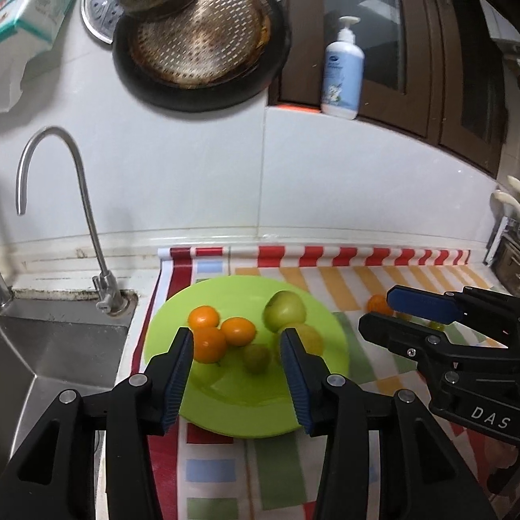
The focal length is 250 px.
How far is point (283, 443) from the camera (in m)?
0.175
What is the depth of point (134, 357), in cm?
24.7
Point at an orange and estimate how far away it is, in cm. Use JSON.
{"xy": [209, 343], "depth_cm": 22.5}
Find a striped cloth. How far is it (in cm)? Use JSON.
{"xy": [209, 475], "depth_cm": 14.9}
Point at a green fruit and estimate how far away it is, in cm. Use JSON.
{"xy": [285, 309], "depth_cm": 25.6}
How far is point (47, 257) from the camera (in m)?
0.360
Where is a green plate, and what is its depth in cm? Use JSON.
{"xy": [229, 401], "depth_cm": 20.1}
